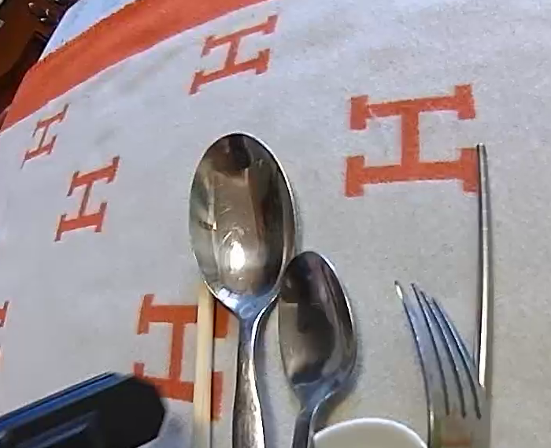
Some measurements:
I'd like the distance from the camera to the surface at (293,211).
170 mm
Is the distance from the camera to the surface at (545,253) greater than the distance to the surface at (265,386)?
no
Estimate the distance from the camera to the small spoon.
136 mm
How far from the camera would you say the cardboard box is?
This image doesn't seem to have a cardboard box in it.
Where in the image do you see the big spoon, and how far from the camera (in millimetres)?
(243,216), 162 mm
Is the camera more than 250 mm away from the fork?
no
